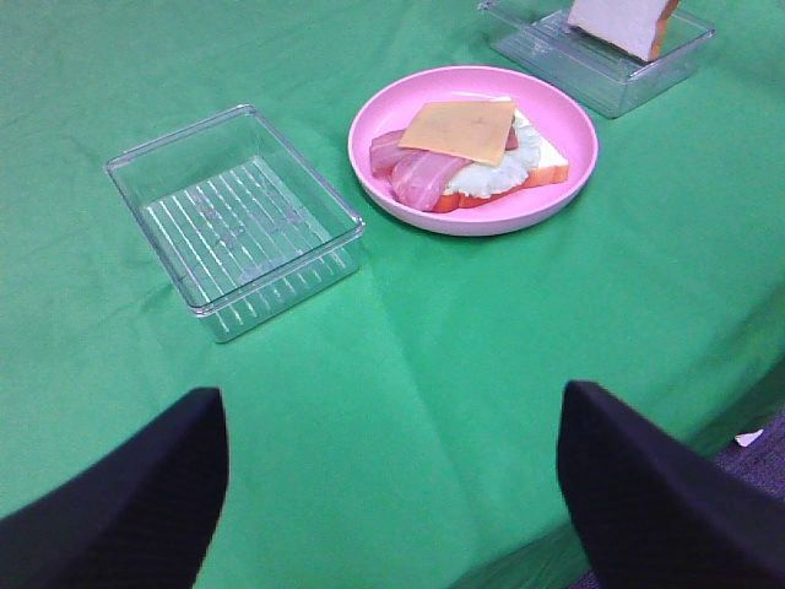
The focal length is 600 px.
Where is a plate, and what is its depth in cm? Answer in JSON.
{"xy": [390, 109], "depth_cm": 56.9}
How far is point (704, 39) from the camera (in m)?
0.57
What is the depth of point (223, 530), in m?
0.35
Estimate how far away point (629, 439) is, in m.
0.09
